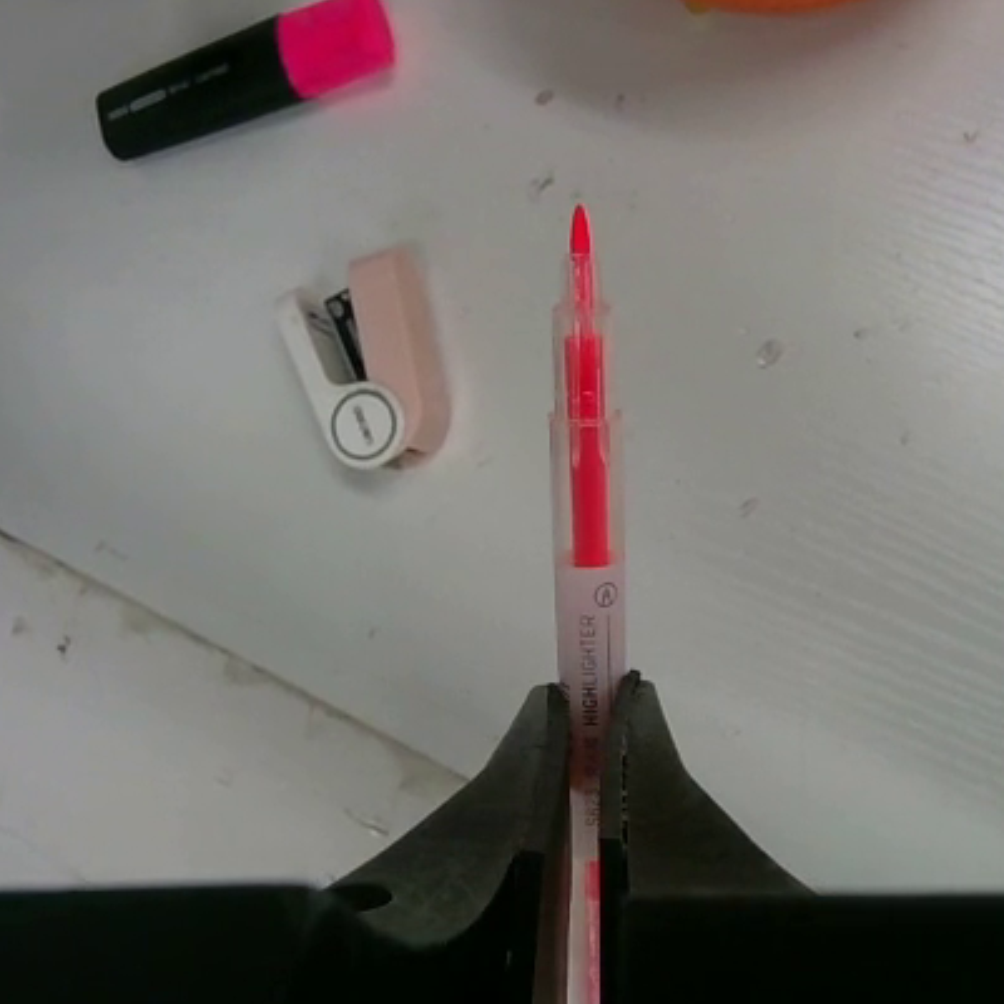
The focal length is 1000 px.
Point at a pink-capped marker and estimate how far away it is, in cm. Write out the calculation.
Pixel: (287, 61)
Opposite edges: (230, 35), (258, 115)
Apparent size = √((258 − 230)² + (115 − 35)²) = 85 px
Physical size ≈ 2.5 cm
Distance = focal length × physical size ÷ apparent size = 1000 × 2.5 ÷ 85 = 29.4 cm
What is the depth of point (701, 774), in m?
0.303
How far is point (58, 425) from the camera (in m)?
0.347
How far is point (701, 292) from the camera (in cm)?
30.0
